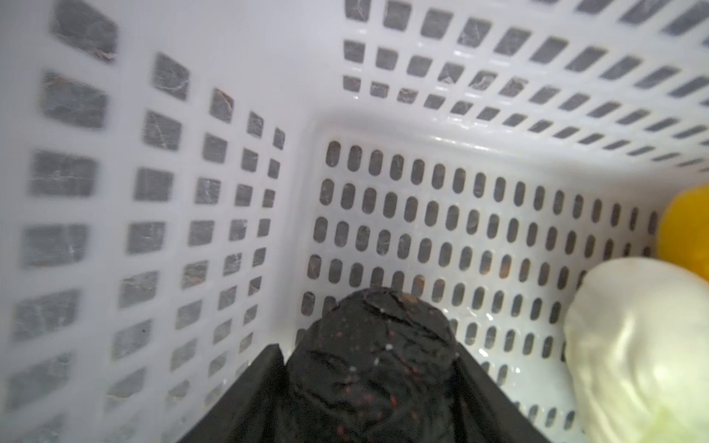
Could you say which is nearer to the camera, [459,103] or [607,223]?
[459,103]

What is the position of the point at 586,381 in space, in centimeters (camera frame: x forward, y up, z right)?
(8.5, -5.3, 7.8)

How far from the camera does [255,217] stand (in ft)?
0.305

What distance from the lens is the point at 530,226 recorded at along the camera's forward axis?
111 millimetres

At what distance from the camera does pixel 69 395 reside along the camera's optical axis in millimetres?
53

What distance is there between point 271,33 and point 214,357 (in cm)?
9.9

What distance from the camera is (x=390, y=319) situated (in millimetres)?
79

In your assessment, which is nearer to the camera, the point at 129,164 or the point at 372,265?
the point at 129,164

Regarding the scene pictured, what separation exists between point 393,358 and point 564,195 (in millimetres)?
101

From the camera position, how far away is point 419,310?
8.2cm

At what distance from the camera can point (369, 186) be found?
10.8cm

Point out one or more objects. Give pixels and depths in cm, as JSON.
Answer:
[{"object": "basket walls", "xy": [192, 114], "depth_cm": 6.0}]

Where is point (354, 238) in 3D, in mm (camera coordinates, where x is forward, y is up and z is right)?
(109, -8, -2)

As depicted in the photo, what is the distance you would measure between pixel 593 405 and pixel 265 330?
12.4 centimetres

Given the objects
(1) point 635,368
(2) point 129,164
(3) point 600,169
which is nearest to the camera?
(2) point 129,164

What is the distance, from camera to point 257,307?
0.105 m

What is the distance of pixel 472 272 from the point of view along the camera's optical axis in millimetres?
112

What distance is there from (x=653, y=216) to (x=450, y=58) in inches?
4.81
